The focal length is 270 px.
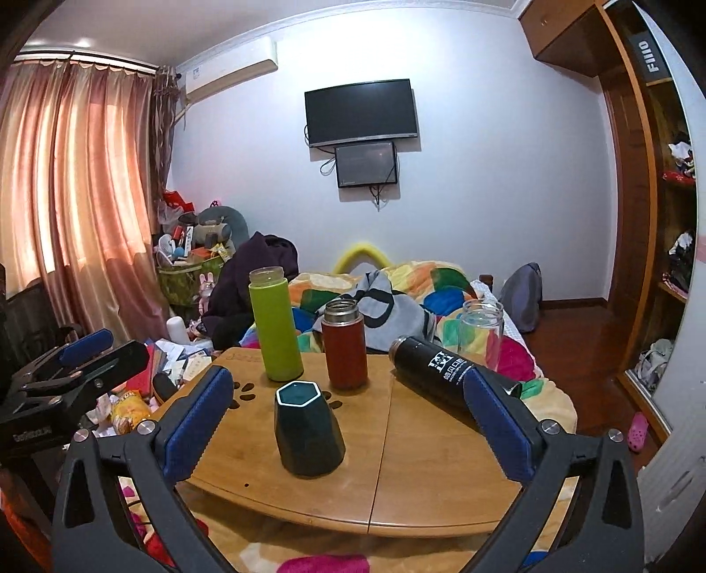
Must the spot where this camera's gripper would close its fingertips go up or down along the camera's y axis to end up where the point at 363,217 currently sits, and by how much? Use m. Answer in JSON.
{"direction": "up", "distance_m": 0.562}

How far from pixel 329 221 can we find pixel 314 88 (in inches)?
40.98

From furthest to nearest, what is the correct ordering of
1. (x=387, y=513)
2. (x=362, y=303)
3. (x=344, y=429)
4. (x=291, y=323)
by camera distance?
1. (x=362, y=303)
2. (x=291, y=323)
3. (x=344, y=429)
4. (x=387, y=513)

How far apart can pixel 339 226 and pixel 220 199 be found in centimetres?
103.3

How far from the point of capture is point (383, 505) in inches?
7.87

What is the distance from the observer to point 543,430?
0.06m

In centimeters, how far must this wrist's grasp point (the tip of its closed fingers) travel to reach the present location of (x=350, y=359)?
25.9

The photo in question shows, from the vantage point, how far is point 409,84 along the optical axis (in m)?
1.40

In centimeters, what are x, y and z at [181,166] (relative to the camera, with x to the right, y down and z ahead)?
(-149.4, -114.2, 193.8)

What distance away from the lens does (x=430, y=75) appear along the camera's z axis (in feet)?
4.56

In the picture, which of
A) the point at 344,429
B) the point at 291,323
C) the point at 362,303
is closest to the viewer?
the point at 344,429

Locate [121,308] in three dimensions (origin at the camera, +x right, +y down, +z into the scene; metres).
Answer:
(-1.527, 0.108, 1.377)

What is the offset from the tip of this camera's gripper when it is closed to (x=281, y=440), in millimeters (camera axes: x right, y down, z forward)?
(-68, 114, 114)

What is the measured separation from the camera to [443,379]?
12.63 inches

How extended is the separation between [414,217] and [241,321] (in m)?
1.36

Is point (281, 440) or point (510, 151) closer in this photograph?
point (281, 440)

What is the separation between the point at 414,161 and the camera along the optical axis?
165.6cm

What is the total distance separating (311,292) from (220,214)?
136.2 cm

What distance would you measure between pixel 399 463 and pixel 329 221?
71.50 inches

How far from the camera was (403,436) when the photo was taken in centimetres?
29.0

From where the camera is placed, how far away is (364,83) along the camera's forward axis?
144.7 centimetres

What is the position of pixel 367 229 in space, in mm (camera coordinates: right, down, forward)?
(142, -448, 1891)

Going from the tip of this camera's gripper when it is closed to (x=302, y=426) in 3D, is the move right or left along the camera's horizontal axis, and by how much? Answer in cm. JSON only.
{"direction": "left", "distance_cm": 4.3}

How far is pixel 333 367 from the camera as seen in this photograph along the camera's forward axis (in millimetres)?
392

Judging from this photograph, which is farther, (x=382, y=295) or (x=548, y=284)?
(x=548, y=284)

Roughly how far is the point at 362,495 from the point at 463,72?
2241mm

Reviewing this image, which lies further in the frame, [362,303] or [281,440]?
[362,303]
